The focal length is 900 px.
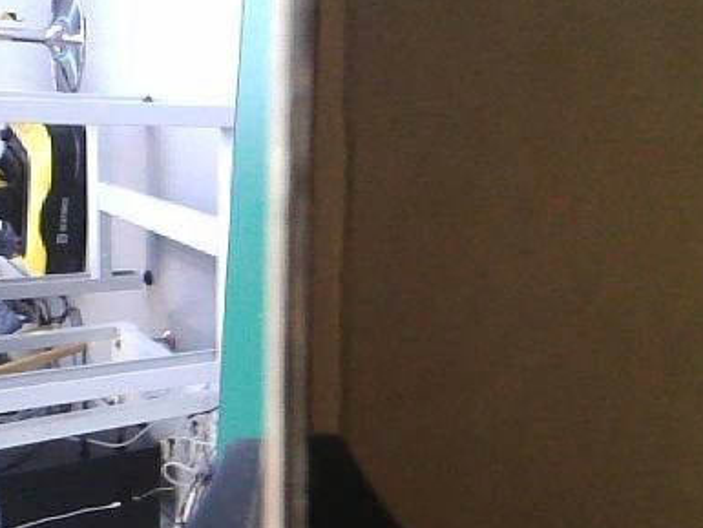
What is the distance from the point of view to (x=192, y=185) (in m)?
1.864

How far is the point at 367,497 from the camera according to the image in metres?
0.098

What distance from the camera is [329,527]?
3.61 inches

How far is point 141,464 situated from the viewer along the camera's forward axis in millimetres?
1965
